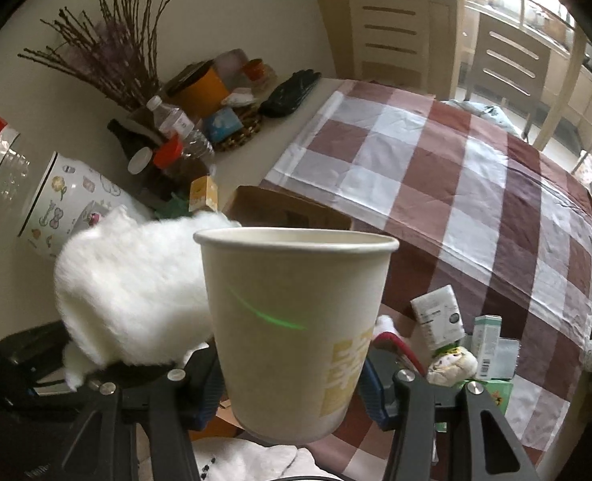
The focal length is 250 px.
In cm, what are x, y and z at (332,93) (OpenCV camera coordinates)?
(9.5, -38.7, 56.0)

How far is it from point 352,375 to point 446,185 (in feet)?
1.438

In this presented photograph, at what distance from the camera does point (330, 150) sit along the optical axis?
1.585ft

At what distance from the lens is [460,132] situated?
1.402 ft

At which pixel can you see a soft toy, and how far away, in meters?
[454,363], 0.245 meters

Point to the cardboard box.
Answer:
(291, 213)

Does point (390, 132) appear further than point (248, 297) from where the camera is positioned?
Yes

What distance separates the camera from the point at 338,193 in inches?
17.31

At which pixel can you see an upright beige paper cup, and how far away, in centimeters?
(295,325), 6.1 centimeters

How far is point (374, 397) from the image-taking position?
7.2 centimetres

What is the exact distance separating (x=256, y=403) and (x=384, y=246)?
2.69 inches

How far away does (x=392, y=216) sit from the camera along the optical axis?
0.398 metres

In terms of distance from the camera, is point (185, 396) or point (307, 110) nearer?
point (185, 396)

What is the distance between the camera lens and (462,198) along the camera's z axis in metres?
0.375

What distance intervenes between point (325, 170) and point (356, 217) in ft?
0.394

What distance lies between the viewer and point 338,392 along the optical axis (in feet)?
0.244

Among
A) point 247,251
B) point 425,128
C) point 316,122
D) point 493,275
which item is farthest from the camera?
point 316,122

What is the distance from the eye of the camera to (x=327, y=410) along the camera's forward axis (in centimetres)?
7.5

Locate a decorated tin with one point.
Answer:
[66, 201]

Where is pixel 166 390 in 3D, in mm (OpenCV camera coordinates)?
(-44, 50, 63)

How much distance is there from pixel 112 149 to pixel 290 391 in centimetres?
76.6
